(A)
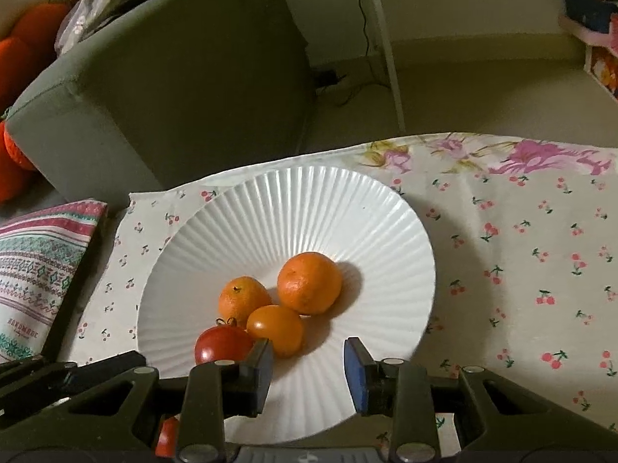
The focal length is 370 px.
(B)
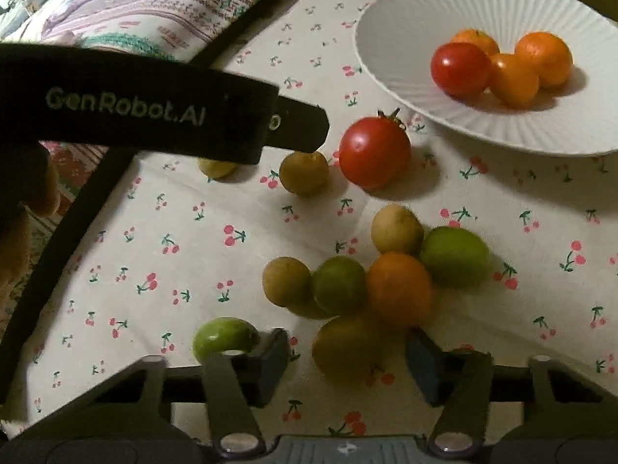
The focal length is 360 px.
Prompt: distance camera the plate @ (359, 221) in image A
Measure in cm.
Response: 26.1

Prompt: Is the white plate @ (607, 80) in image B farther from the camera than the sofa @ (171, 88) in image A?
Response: Nope

